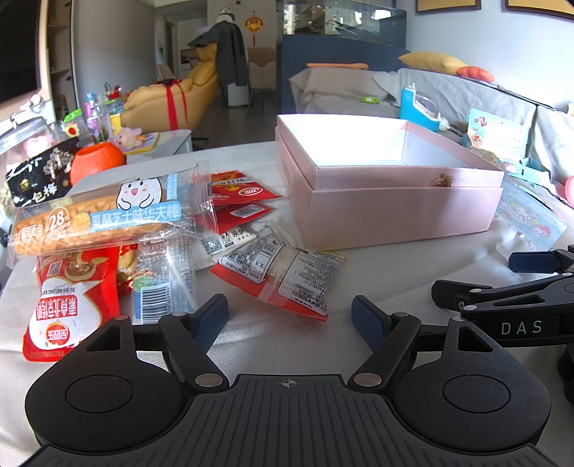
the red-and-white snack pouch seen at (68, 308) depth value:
12.5 cm
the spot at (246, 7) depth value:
362.1 cm
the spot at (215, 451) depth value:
3.7 cm
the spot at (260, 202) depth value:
26.2 cm
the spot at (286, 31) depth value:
147.7 cm
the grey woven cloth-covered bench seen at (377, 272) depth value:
18.4 cm
